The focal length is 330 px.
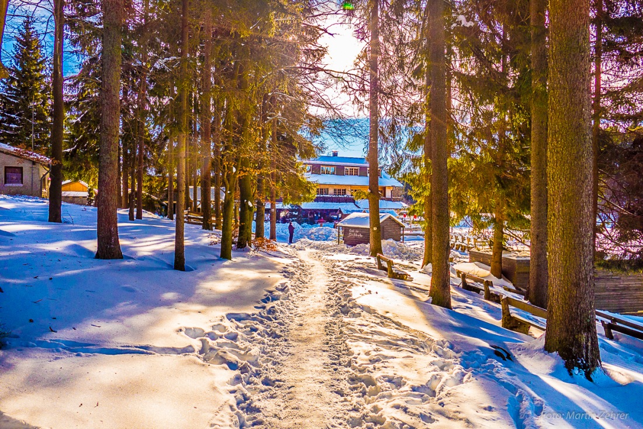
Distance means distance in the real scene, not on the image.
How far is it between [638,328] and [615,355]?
127 cm

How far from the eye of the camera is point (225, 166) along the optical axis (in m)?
11.0

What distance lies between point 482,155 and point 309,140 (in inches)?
300

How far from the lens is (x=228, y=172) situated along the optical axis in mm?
11250

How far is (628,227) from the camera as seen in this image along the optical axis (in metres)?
11.2

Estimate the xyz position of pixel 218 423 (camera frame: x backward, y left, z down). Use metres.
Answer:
(-3.22, 1.01, 2.05)

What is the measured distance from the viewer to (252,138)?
10.7 metres

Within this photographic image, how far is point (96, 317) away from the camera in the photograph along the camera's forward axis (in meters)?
4.95

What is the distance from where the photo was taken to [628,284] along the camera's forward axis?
49.4 ft

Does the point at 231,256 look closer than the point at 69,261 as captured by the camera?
No

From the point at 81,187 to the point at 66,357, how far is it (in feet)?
210

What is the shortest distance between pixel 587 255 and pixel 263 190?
40.1 ft

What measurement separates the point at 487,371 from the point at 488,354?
61 cm

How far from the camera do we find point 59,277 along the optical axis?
6.07m

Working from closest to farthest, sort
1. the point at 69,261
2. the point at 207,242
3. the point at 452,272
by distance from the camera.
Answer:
1. the point at 69,261
2. the point at 207,242
3. the point at 452,272

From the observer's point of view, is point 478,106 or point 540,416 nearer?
point 540,416

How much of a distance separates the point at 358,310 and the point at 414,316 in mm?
1176

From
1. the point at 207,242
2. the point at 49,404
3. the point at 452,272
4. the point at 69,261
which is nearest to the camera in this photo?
the point at 49,404

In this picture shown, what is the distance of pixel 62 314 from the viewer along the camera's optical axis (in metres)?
4.80

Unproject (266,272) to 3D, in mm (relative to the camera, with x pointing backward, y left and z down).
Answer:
(-10719, 1804, 1881)

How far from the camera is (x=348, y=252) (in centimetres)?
2056

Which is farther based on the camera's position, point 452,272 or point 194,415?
point 452,272

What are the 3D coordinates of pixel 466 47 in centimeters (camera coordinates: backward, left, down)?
(-974, -431, -495)
